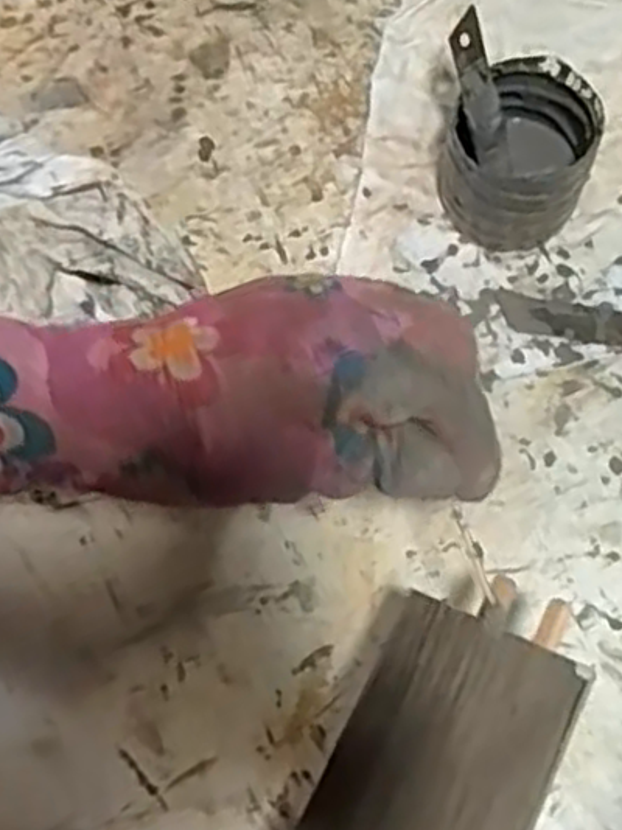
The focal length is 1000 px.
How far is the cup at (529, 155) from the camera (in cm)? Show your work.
Edge pixels: (519, 58), (519, 253)
Physical span: about 8.6 cm
Apparent span = 253 - 58 = 195 px
Depth = focal length * physical span / apparent span = 1000 * 8.6 / 195 = 44.1 cm
